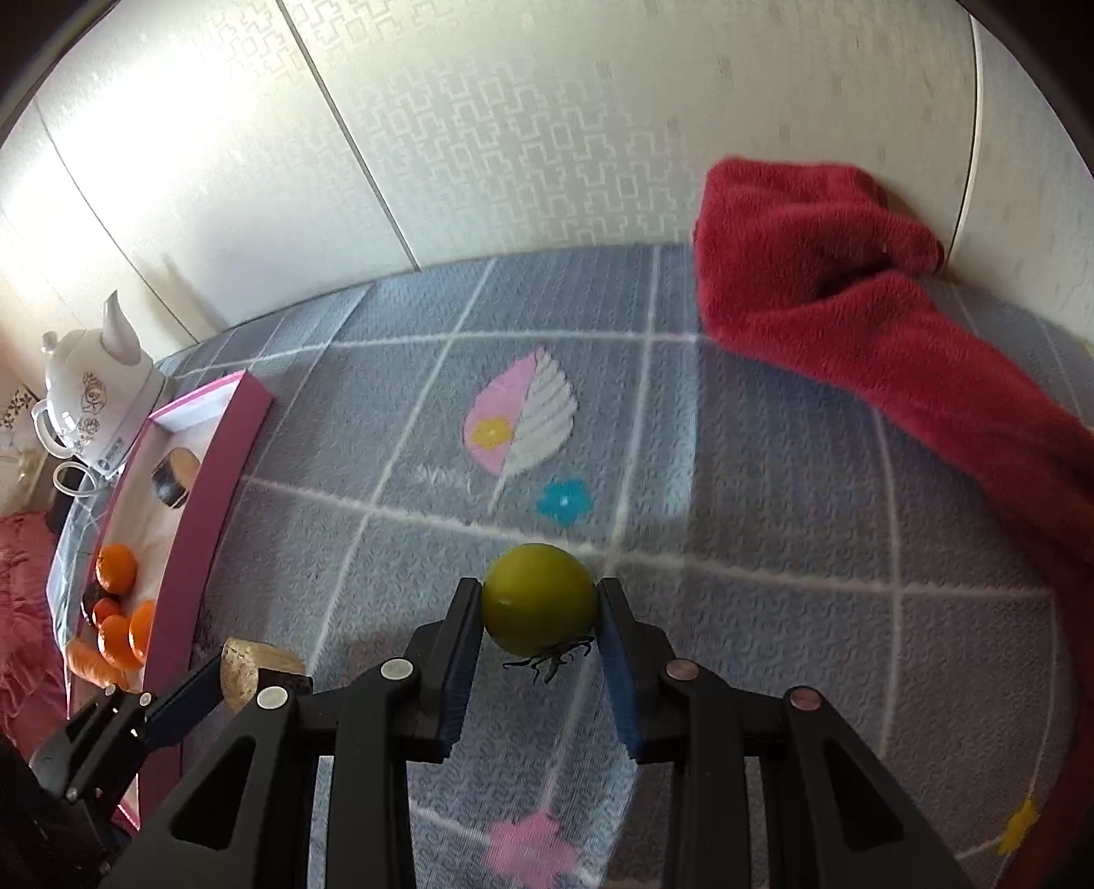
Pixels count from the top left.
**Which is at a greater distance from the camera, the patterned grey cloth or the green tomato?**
the patterned grey cloth

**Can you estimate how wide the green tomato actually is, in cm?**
3.0 centimeters

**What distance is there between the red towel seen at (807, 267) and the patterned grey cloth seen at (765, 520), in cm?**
9.5 centimeters

